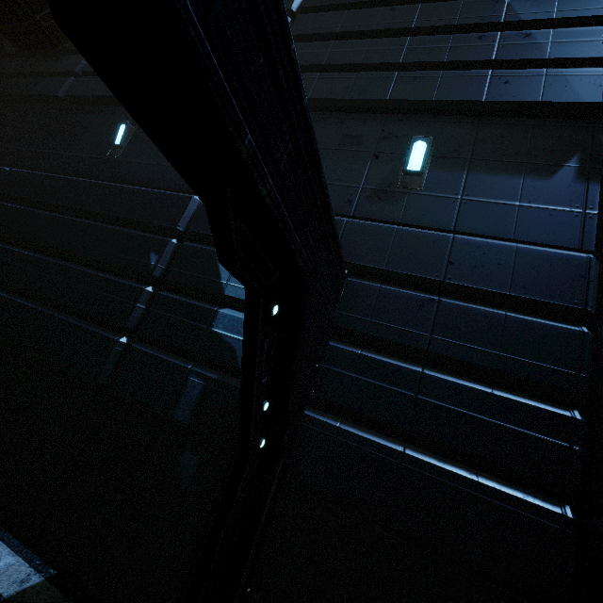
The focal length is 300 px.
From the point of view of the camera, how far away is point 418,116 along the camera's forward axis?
522cm

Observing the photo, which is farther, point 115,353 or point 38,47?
point 38,47

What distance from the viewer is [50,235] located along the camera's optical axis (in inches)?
243

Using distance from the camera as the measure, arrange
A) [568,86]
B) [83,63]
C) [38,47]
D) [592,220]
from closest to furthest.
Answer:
[592,220], [568,86], [83,63], [38,47]

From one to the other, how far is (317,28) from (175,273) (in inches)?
238

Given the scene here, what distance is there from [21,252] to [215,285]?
4698 millimetres

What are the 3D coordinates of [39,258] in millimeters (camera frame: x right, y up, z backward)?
(-5225, 854, -6004)

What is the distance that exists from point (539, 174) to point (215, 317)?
5144 millimetres

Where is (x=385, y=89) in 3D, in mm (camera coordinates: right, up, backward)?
(1495, 3766, -5344)

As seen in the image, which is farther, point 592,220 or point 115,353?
point 115,353

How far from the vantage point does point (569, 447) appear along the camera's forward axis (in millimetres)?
3025

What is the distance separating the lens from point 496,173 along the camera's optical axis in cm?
449

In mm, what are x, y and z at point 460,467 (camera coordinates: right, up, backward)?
(1698, -1779, -3225)

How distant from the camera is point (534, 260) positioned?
3.73 meters

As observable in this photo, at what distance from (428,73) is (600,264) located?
4068 millimetres

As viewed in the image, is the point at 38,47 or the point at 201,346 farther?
the point at 38,47

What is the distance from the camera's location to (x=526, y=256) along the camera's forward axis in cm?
377

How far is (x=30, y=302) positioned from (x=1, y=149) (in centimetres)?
592

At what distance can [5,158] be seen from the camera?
8.10 m

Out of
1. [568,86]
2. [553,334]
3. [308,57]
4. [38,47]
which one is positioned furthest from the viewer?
[38,47]

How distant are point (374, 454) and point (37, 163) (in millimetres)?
10092

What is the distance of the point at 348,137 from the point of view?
5445 mm

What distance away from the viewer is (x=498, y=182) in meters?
4.43
